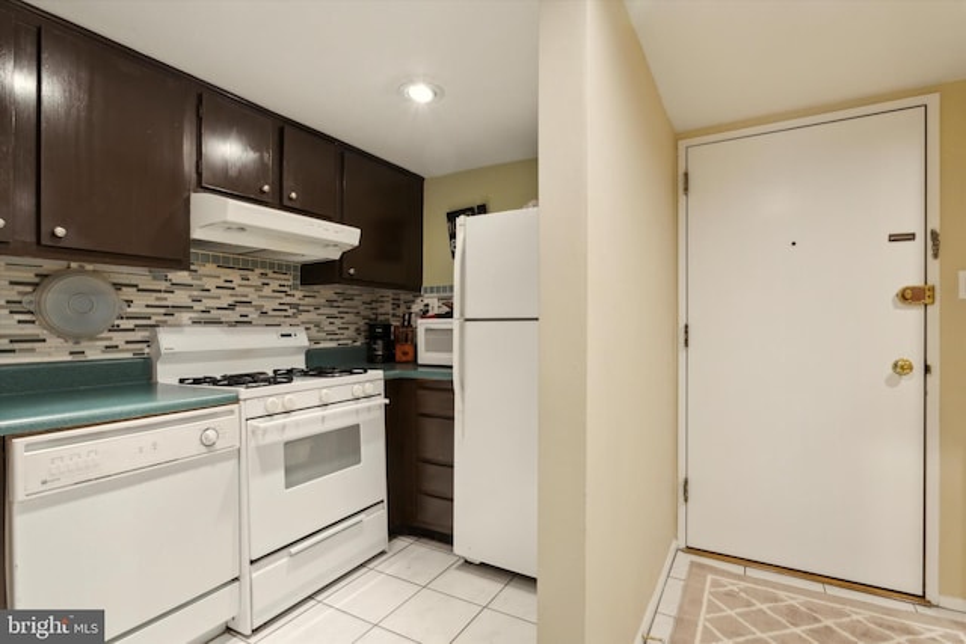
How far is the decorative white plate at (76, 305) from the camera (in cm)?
182.9
